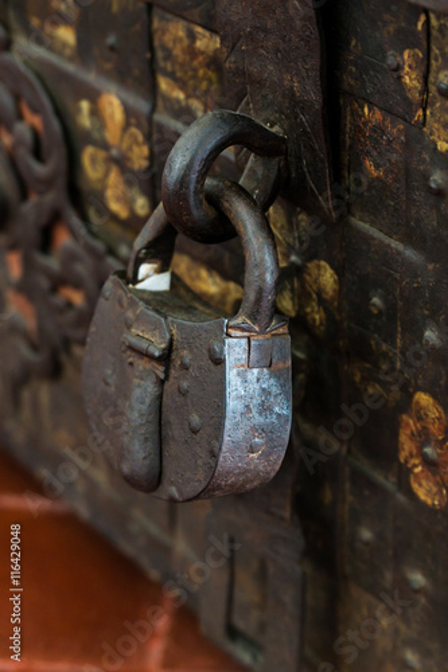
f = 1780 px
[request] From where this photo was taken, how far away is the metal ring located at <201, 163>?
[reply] 79 cm
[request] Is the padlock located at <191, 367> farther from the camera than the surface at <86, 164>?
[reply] Nope
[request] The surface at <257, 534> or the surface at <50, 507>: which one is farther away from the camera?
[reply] The surface at <50, 507>
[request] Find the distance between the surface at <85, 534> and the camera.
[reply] 118 cm
